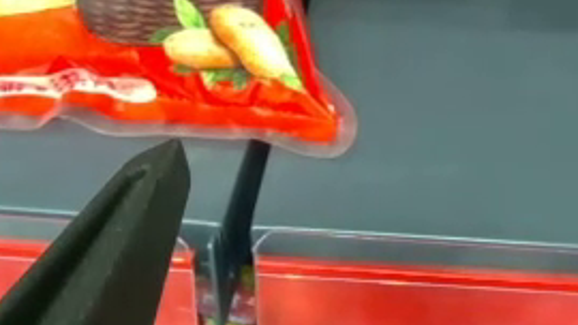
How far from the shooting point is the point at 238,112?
0.225 m

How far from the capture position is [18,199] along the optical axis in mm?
223

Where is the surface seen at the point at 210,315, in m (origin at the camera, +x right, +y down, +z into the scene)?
(-0.022, 0.046, 0.213)

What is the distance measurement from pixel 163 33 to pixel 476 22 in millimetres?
119

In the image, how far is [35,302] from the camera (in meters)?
0.093

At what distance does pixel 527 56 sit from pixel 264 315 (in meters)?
0.132

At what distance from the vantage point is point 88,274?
97 millimetres

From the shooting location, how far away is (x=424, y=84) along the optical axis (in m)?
0.242

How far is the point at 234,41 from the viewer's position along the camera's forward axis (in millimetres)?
216

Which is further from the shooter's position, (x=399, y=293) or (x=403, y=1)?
(x=403, y=1)

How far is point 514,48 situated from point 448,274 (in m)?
0.102

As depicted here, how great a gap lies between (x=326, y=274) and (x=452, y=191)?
0.148ft

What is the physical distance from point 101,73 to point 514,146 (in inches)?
5.20

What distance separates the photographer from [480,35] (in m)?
0.261

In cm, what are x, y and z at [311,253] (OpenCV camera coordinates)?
(0.7, 2.6, 20.4)

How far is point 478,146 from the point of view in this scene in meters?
0.219

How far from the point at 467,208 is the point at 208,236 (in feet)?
0.248

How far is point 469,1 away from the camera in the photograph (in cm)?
27.9

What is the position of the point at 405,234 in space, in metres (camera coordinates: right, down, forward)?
(0.033, 0.020, 0.197)
